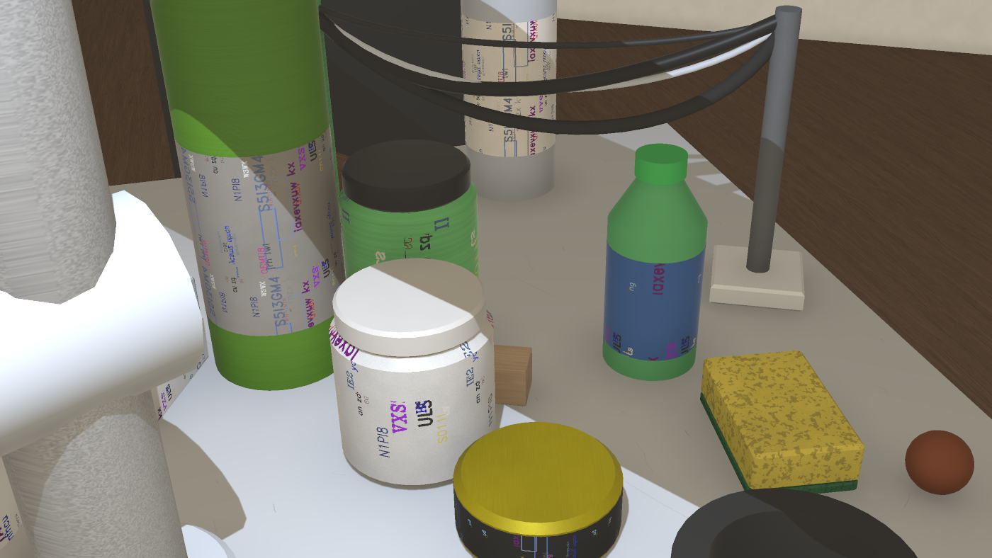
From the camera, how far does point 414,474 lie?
557mm

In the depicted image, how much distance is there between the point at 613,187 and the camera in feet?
2.939

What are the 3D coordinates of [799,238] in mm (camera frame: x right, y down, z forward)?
(645, -87, 2239)

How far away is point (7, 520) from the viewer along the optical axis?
47.8 cm

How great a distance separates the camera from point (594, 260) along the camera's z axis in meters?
0.785

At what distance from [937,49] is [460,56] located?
213.4cm

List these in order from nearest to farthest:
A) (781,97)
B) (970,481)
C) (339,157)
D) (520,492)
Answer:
(520,492)
(970,481)
(781,97)
(339,157)

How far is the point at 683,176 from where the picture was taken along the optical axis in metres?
0.603

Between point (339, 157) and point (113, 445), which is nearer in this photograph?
point (113, 445)

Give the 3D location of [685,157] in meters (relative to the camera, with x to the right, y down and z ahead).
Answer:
(0.108, -0.069, 0.600)

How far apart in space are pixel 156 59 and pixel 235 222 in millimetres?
1190

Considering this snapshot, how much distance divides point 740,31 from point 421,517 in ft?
1.170

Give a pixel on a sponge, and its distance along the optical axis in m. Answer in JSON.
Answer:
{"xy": [780, 423], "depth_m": 0.561}

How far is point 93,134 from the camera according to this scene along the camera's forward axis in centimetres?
35.6

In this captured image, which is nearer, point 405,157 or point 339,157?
point 405,157

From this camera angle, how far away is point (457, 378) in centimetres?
53.6

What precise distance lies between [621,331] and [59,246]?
36.9cm

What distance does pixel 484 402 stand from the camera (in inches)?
22.10

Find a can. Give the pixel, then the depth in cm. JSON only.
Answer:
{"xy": [538, 493], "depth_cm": 51.0}
